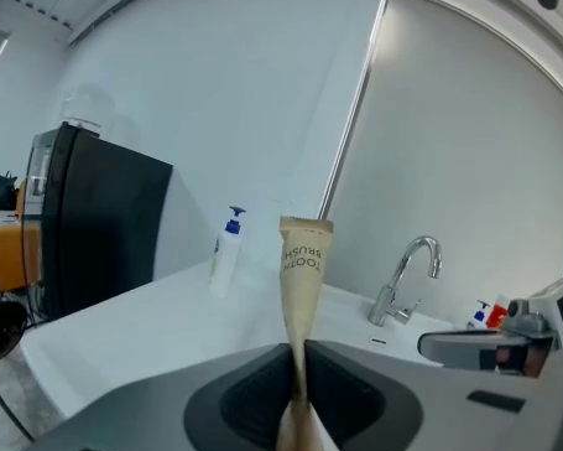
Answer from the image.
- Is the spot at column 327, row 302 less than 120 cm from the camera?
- yes
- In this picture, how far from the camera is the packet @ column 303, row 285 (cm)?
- Maybe 10.6 cm.
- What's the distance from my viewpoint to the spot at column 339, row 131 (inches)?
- Approximately 20.1 in.
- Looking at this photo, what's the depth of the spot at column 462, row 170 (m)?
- It's 0.563 m away.
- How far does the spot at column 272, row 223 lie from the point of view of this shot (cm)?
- Depth: 54.8 cm.
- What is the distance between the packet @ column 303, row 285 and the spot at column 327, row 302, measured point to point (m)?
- About 0.425 m apart.
